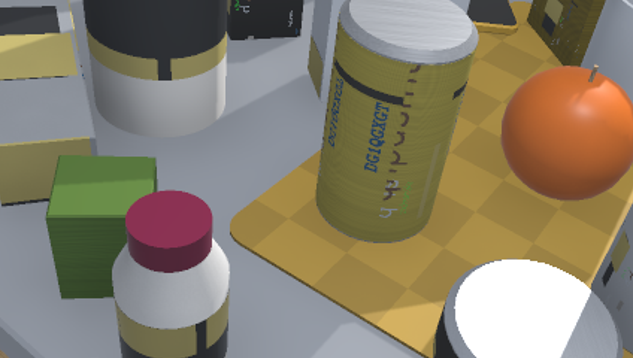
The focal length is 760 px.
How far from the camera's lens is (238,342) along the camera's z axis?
0.36 metres

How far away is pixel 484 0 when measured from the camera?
624 mm

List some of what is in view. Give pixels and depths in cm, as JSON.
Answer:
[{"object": "box", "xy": [30, 72], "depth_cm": 43.2}]

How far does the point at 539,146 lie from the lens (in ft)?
1.36

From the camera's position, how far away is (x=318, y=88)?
0.51 metres

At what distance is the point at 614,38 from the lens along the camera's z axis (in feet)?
1.49

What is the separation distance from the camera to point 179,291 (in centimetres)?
28.8

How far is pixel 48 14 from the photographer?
0.48 m
